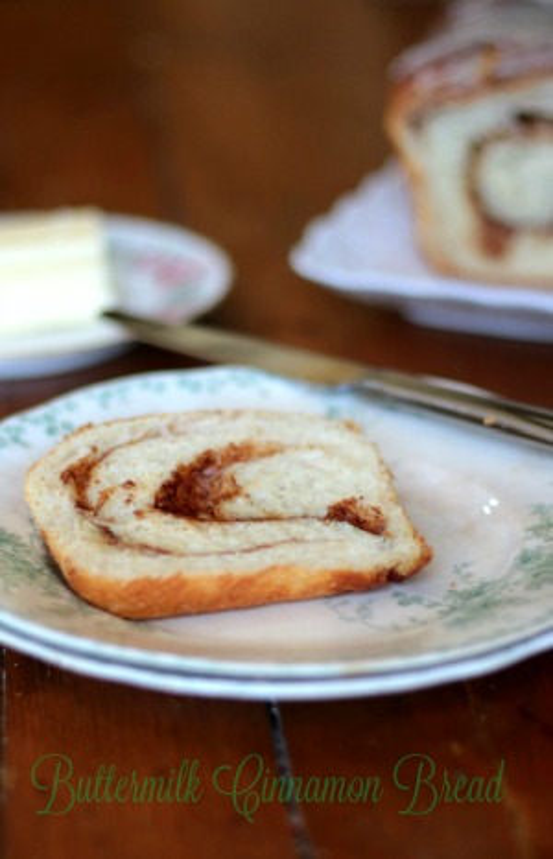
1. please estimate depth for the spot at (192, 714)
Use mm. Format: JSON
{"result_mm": 560}
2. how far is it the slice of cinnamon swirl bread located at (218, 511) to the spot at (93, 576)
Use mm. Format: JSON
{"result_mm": 56}
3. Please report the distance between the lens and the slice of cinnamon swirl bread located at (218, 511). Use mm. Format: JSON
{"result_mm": 608}
